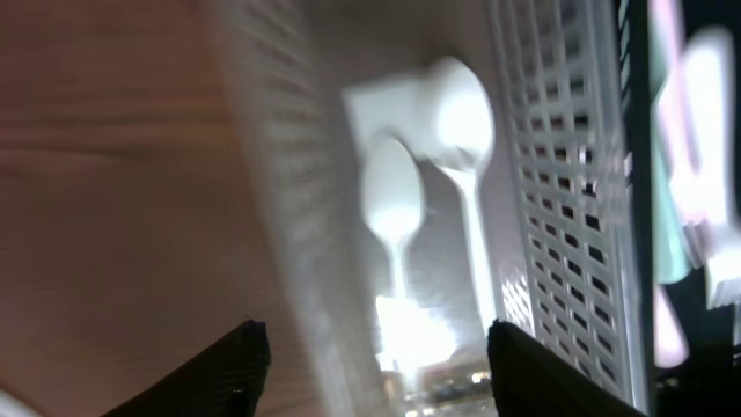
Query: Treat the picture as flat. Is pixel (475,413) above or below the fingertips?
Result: below
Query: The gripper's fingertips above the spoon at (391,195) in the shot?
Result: no
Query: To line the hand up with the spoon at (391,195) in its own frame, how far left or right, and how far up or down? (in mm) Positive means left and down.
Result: (-12, 22)
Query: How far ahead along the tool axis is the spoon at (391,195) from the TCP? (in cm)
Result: 14.1
